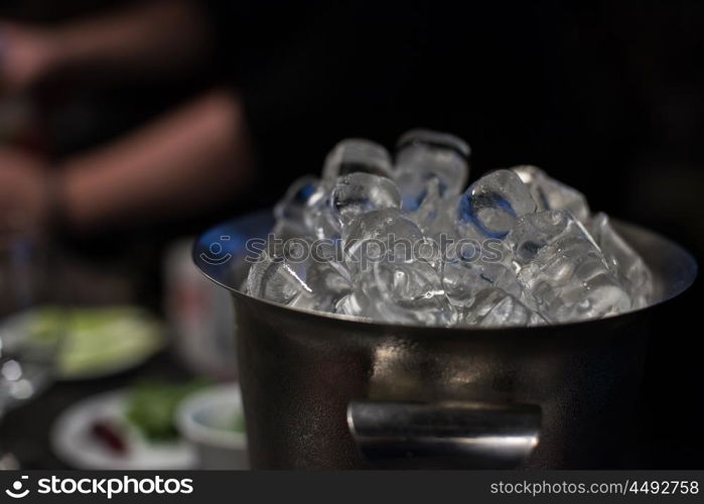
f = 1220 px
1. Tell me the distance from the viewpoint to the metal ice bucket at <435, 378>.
41.4 centimeters
